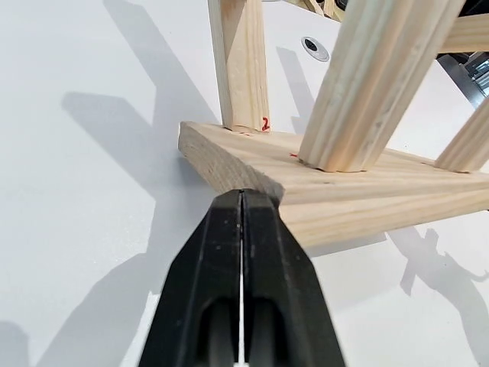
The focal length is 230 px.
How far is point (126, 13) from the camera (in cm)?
25.4
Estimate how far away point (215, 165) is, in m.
0.13
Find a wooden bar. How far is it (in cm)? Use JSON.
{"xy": [237, 19], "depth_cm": 15.3}
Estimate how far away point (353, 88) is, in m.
0.10
